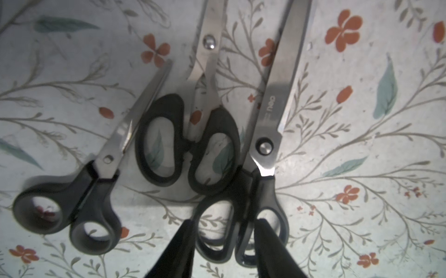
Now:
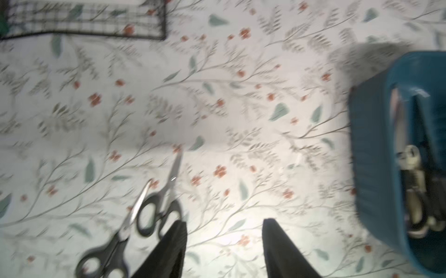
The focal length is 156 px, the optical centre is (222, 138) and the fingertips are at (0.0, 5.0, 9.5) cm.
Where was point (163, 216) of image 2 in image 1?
[194, 144]
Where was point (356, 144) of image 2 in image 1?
out of view
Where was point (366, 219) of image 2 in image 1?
out of view
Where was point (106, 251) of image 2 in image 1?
[71, 190]
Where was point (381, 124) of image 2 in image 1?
out of view
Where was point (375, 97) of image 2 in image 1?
out of view
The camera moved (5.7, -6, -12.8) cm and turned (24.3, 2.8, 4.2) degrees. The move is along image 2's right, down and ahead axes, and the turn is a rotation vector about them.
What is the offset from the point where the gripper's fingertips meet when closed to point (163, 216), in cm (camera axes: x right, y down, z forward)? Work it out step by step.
In image 1: (194, 144)
Lens distortion: small, but non-square pixels can throw off triangulation
Depth by eye ≈ 21.1 cm
Right of the camera ≈ -8.1 cm
Down from the camera ≈ 9.9 cm
Offset = (right, down, depth) − fingertips = (-8.1, 9.9, 21.1) − (0.0, 5.0, 9.5) = (-8.1, 4.9, 11.6) cm
Between the fingers? no
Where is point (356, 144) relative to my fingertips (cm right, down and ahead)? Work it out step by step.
In image 1: out of view, so can't triangulate
Depth by eye ≈ 22.5 cm
Right of the camera = (x − centre x) × depth / focal length = (356 − 222) × 22.5 / 156 = 19.3 cm
Down from the camera = (y − centre y) × depth / focal length = (144 − 138) × 22.5 / 156 = 0.9 cm
Offset = (right, down, depth) − fingertips = (19.3, 0.9, 22.5) − (0.0, 5.0, 9.5) = (19.3, -4.1, 13.0) cm
Between the fingers? no
